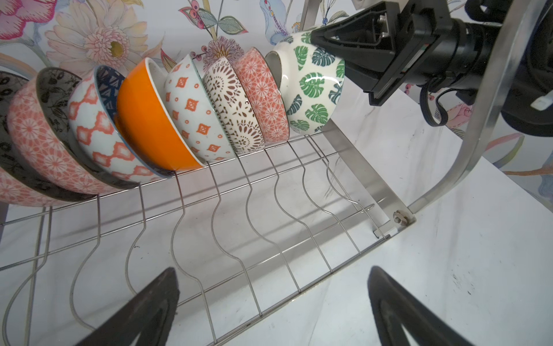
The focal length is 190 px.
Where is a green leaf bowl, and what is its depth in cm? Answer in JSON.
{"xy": [311, 90], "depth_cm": 19.5}
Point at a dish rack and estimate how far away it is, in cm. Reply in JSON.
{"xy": [364, 176], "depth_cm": 24.3}
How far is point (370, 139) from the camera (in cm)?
36.5
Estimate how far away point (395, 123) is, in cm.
40.5
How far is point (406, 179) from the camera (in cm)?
32.3
